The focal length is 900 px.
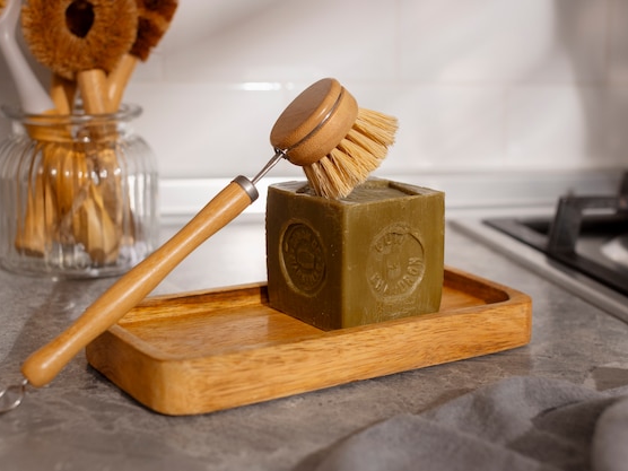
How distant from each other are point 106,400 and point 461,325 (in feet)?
0.83

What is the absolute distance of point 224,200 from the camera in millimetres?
592

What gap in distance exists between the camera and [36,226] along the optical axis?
86cm

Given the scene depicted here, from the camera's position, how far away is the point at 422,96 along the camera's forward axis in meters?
1.16

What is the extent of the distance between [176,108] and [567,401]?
67 centimetres

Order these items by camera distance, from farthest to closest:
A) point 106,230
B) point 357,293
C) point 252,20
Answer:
point 252,20 → point 106,230 → point 357,293

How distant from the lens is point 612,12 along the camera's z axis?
3.93 feet

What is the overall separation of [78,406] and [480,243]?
594 mm

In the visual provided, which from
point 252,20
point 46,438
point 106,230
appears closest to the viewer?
point 46,438

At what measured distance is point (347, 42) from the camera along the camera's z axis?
1117 mm

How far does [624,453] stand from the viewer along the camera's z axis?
44cm

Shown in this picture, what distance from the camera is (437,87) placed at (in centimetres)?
116

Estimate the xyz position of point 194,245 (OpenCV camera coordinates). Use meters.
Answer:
(-0.08, 0.01, 0.59)

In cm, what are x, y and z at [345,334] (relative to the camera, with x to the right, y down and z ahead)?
(2, 7, 59)

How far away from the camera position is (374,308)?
0.62m

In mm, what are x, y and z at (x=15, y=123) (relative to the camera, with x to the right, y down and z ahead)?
(-335, -125, 1008)

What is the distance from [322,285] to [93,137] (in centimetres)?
34

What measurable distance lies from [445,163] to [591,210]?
199mm

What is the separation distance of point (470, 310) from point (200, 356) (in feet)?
0.70

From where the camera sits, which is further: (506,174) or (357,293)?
(506,174)

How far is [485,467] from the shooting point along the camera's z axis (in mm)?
459

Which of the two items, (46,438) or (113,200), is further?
(113,200)

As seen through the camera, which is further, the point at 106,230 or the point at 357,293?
the point at 106,230
